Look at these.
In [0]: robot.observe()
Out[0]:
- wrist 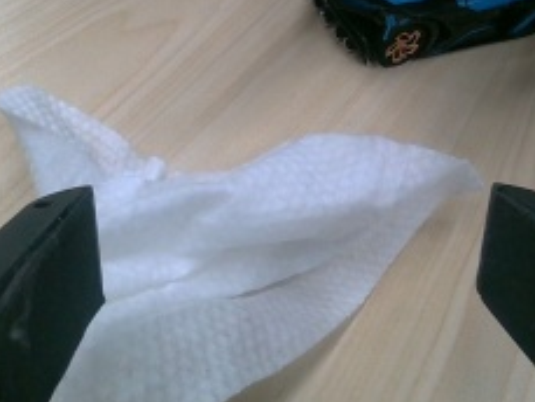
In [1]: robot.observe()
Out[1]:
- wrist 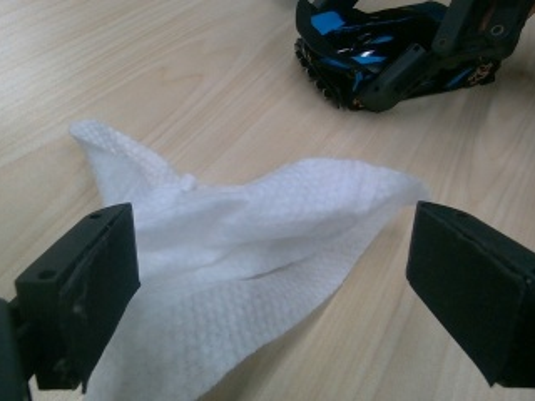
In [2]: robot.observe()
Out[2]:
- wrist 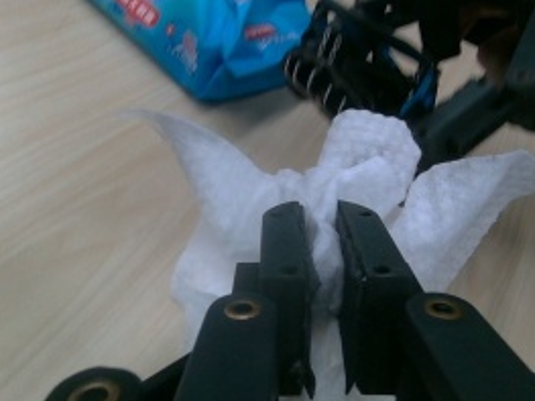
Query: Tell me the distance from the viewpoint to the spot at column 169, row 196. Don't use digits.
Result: Nine inches
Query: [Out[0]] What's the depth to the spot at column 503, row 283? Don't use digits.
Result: Three inches
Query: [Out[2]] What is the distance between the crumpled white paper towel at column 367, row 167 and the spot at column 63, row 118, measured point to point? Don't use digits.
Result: Eight inches
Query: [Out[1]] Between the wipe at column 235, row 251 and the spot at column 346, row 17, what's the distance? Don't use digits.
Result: Seven inches
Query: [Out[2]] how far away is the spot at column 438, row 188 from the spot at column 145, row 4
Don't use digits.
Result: Ten inches
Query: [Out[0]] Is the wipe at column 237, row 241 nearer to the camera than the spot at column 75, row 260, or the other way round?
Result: The spot at column 75, row 260
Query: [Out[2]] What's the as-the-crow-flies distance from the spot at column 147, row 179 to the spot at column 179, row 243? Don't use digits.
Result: Two inches
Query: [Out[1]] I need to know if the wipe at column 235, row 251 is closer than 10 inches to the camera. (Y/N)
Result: Y
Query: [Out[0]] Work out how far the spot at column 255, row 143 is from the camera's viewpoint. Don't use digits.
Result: Seven inches
